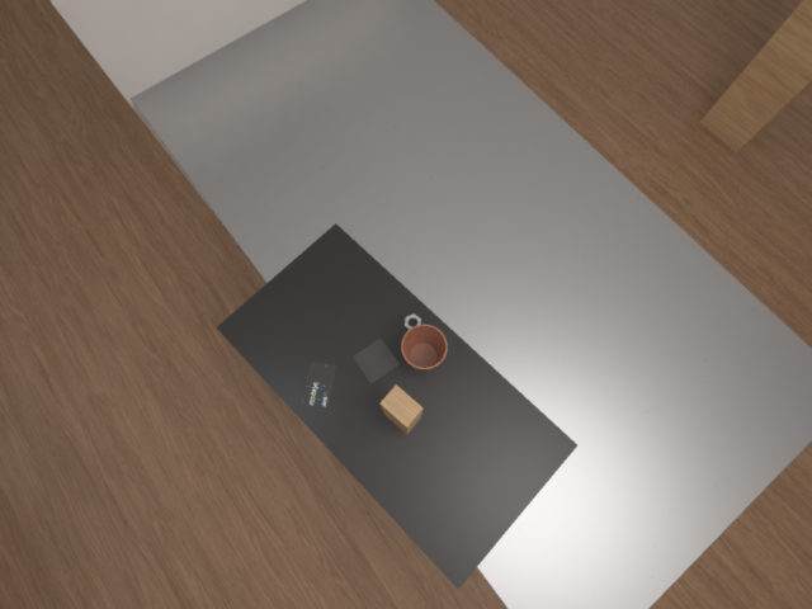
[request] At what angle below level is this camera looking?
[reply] 71 deg
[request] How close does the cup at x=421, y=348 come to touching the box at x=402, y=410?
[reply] 5.8 cm
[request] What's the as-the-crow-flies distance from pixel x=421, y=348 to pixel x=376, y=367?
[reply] 10.2 cm
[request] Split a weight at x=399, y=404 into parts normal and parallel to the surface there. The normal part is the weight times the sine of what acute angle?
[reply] 90 deg
